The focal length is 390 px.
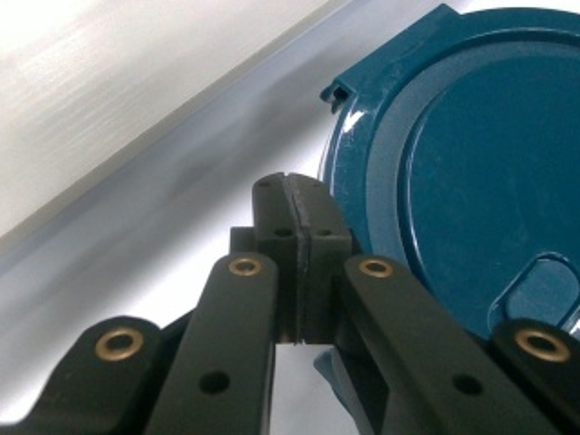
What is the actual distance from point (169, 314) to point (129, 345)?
0.292ft

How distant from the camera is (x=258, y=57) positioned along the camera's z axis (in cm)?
19.2

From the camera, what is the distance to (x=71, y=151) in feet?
0.518

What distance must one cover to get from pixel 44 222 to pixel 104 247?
1.04 inches

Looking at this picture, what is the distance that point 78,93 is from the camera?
167mm

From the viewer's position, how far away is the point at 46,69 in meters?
0.168

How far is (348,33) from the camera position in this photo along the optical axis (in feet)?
0.683

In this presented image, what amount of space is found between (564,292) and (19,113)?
8.03 inches

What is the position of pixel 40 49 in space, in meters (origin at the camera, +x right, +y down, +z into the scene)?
(-0.114, -0.077, 0.171)

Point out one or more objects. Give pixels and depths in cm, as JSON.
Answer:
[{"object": "teal lid", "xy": [492, 164], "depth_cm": 11.4}]

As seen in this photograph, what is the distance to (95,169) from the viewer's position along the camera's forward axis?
15.8 centimetres

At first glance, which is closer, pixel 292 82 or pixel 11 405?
pixel 11 405

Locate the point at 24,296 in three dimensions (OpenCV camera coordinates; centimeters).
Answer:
(-9.9, 2.9, 13.8)

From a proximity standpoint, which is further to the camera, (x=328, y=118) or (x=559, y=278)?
(x=328, y=118)

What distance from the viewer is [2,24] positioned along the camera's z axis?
17.2cm

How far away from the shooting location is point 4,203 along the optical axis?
0.477ft

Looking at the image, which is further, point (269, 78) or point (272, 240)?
point (269, 78)
